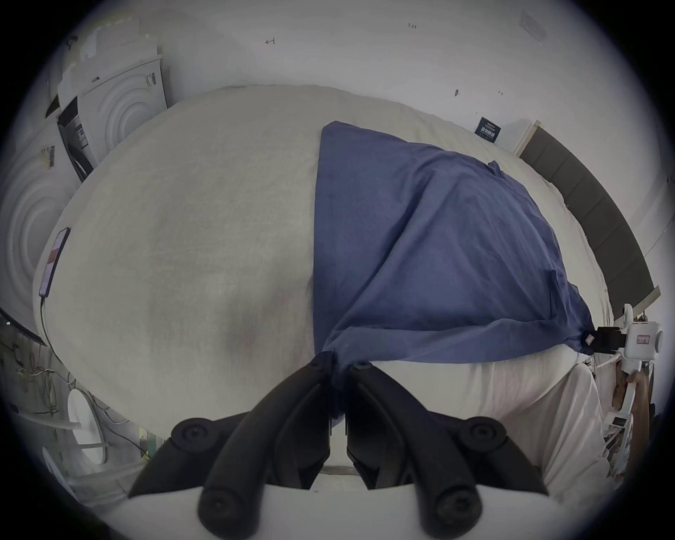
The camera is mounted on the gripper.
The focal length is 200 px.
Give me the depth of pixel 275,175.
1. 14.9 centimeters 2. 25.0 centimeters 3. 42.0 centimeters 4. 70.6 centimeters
2.
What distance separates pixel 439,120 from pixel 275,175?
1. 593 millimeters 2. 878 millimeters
2.
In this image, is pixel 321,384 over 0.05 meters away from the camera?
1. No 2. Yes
2.
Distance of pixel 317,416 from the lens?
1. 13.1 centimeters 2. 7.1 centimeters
2.
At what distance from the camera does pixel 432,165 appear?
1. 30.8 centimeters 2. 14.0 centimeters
1.
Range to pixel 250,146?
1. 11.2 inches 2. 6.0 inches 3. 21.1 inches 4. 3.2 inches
1.
